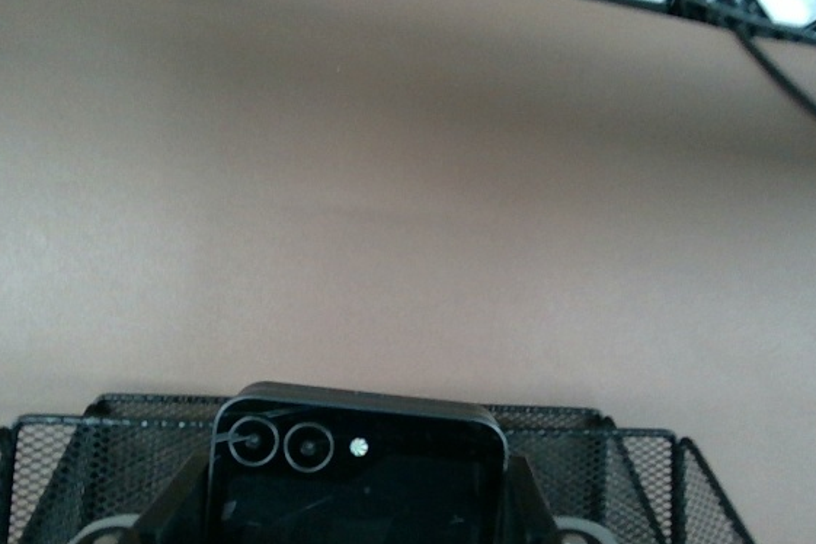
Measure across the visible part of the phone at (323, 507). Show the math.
True span ~ 6.9 cm
Endpoints: (210, 498), (496, 521)
Apparent span = sqrt((496 - 210)**2 + (521 - 498)**2) = 287 px
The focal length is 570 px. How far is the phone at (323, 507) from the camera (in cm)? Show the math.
Depth = focal length * true span / apparent span = 570 * 6.9 / 287 = 13.7 cm
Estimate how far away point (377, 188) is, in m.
0.283
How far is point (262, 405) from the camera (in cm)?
13.2
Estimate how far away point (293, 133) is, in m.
0.280
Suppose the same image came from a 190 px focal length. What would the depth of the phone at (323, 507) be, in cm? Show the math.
Depth = focal length * true span / apparent span = 190 * 6.9 / 287 = 4.6 cm
